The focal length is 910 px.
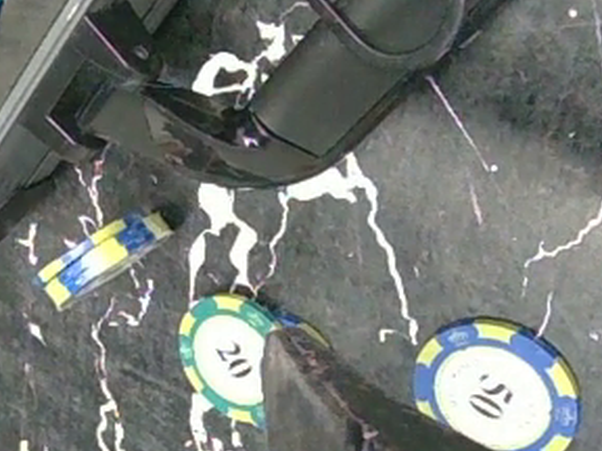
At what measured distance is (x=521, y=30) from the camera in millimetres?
205

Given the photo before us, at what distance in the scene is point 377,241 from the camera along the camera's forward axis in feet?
0.778

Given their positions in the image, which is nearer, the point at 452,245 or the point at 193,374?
the point at 452,245

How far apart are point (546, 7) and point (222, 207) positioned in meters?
0.100

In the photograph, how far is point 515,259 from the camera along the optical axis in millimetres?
223

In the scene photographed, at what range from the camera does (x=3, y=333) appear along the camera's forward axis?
32.0cm

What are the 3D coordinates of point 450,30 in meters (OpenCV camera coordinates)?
(0.028, -0.038, 0.183)

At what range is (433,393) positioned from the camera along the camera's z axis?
0.790 feet

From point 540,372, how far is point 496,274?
0.025 metres

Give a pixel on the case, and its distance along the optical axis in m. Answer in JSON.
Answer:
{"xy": [80, 40], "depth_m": 0.196}

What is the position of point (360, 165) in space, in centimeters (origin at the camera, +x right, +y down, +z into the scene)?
(1.4, -1.5, 23.3)

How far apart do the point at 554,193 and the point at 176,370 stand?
0.426ft

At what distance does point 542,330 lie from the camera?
0.225m

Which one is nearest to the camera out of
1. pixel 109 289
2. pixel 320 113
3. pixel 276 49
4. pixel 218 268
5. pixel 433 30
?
pixel 433 30

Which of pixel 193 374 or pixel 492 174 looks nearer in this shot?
pixel 492 174

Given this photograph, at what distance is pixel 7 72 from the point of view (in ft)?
0.682

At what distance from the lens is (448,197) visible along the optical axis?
0.225m

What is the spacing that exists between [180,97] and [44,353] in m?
0.141
